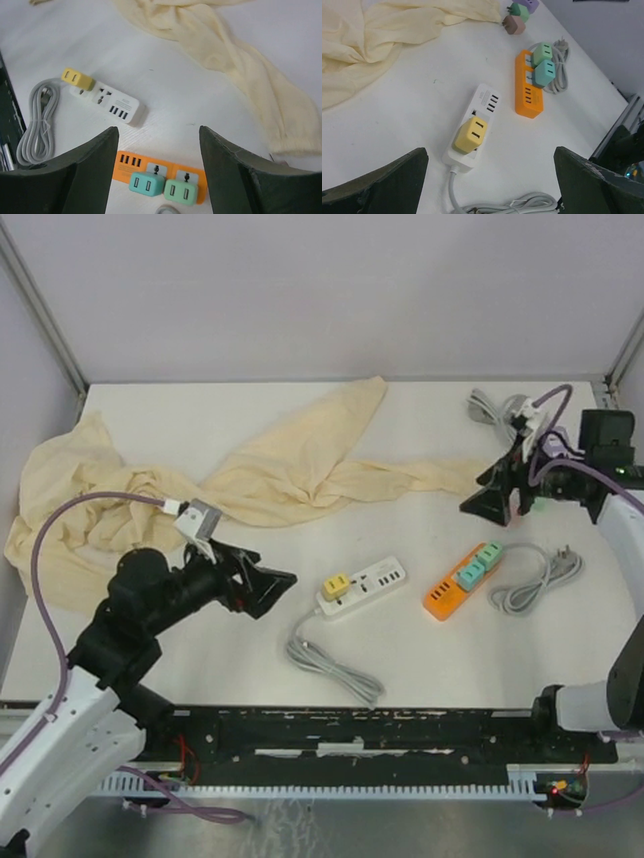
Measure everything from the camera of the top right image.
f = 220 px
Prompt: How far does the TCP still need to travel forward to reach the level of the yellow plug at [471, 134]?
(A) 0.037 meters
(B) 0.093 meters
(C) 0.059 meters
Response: B

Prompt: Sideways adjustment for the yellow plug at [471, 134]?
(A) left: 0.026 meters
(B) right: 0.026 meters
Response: A

